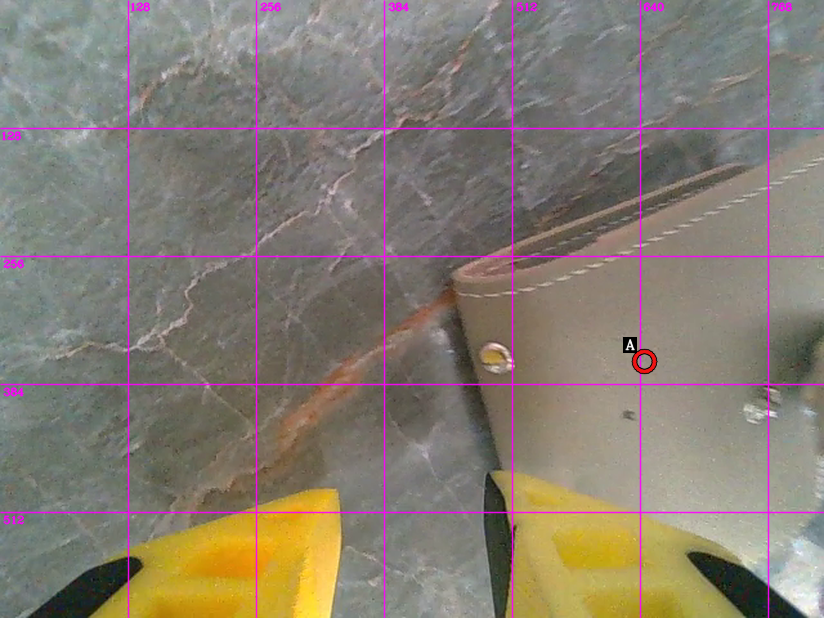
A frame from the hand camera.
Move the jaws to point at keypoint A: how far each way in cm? right 4.3 cm, up 2.2 cm
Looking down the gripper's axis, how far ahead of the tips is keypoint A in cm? 1.3 cm
